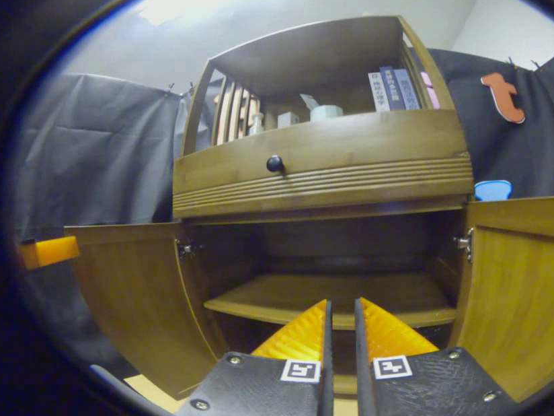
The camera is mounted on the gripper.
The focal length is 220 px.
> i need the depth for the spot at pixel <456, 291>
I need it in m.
Around 0.234 m.
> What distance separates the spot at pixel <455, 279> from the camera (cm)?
Around 24.8 cm.
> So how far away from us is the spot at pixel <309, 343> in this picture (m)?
Around 0.084 m.
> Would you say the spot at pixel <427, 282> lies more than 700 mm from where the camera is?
No.
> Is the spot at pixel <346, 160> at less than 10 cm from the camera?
No.
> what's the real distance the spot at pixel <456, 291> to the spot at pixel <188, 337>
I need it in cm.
Around 53.4 cm.
